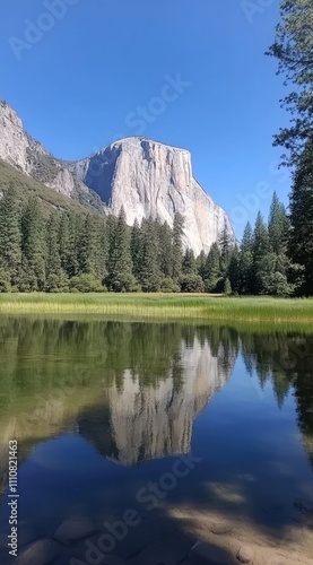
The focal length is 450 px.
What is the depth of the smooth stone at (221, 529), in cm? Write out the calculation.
Edge pixels: (210, 529), (231, 530)
Real span ≈ 22.3 cm
Apparent span = sqrt((231 - 210)^2 + (530 - 529)^2) = 21 px
Distance = focal length * real span / apparent span = 450 * 22.3 / 21 = 477.9 cm
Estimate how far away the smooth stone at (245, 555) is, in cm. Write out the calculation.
Edge pixels: (245, 546), (245, 563)
Real span ≈ 16.4 cm
Apparent span = 563 - 546 = 17 px
Distance = focal length * real span / apparent span = 450 * 16.4 / 17 = 434.1 cm
